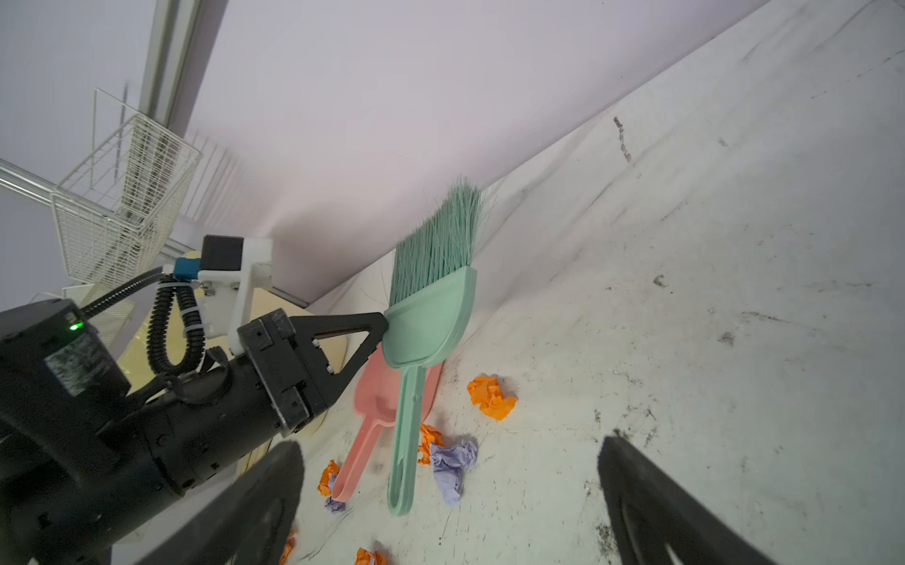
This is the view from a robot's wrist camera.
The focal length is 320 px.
Q1. Tell me how much farther the gripper must advance to line up with the green brush @ x=431, y=291.
A1. Measured along the approach axis, the fingertips are short of the green brush @ x=431, y=291 by 13.4 cm.

Q2. Side of the pink dustpan @ x=378, y=403 with respect to the end effector: left or right?
A2. For alignment with the pink dustpan @ x=378, y=403, the direction of travel is left.

Q3. How far does the TCP still need to travel forward to reach the level of the pink dustpan @ x=378, y=403?
A3. For the fingertips to be even with the pink dustpan @ x=378, y=403, the arm must advance 25.4 cm.

Q4. Verify: TCP axis passes within 1 cm of the green brush @ x=431, y=291. Answer yes or no.
A4. no

